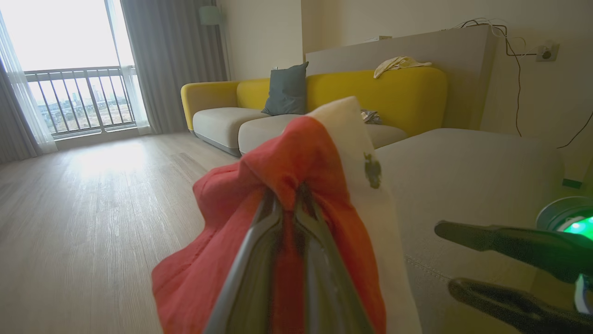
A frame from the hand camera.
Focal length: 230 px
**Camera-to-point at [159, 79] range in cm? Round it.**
300 centimeters

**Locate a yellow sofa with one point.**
[394, 93]

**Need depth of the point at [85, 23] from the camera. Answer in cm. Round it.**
250 centimeters

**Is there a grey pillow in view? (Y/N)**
Y

